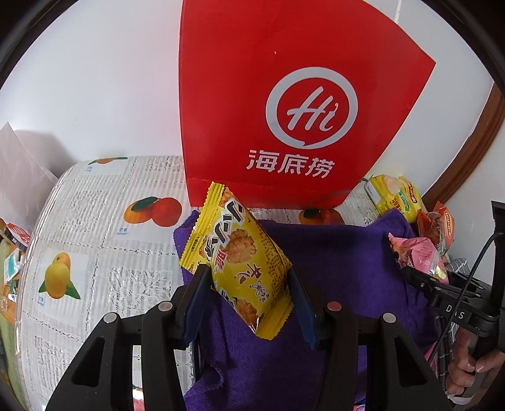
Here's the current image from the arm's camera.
Pushing the purple towel located at (249, 371) to the yellow rice-cracker packet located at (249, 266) moves it, in depth from the camera, closer
Given the location of the red paper bag located at (295, 95), the move that brings the yellow rice-cracker packet located at (249, 266) there in camera terms is 36 mm to the right, 120 mm up and 32 mm forward.
Toward the purple towel located at (249, 371), the red paper bag located at (295, 95) must move in the image in this vertical direction: down.
